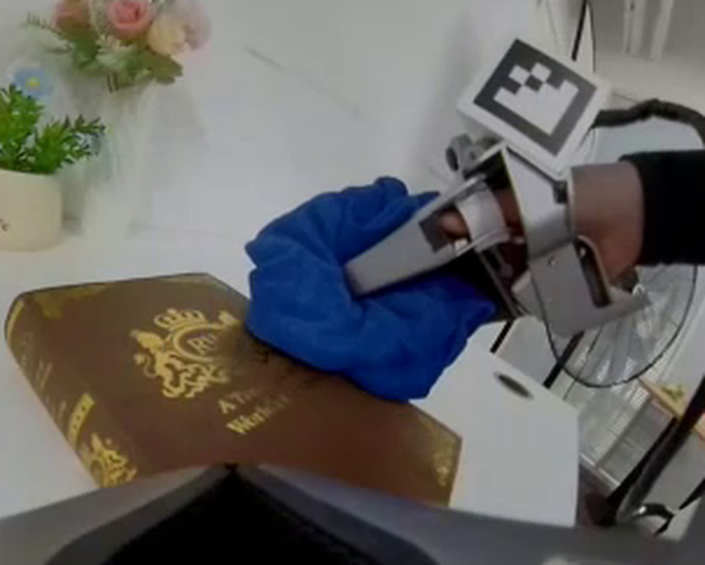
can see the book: Y
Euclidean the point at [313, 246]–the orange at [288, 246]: Orange not visible
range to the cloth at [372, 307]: 22 centimetres
